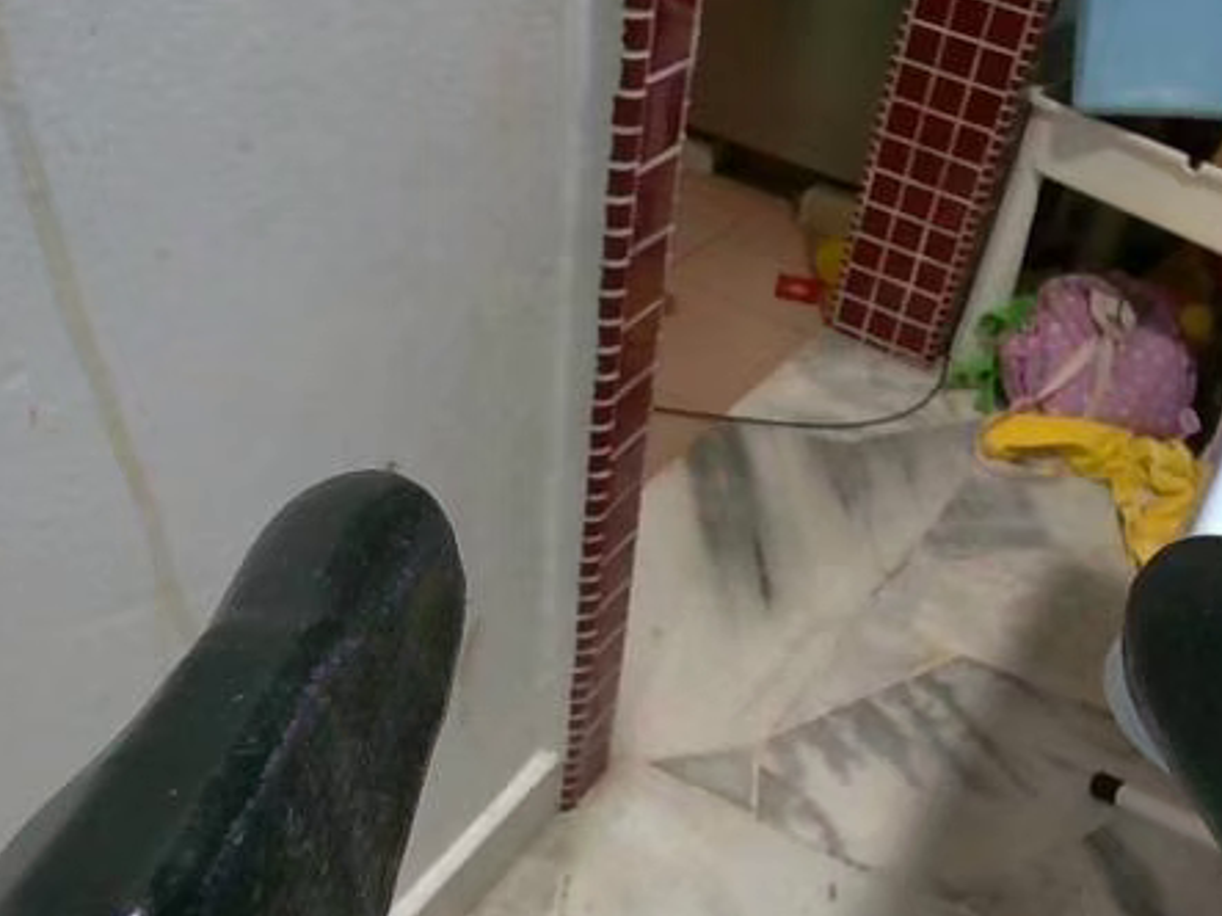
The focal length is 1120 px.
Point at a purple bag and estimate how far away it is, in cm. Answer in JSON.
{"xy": [1099, 354], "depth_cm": 145.7}
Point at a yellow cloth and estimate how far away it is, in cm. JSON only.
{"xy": [1154, 478], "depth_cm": 144.9}
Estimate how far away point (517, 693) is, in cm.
83.8
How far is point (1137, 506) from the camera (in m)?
1.43
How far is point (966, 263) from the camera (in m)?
1.50
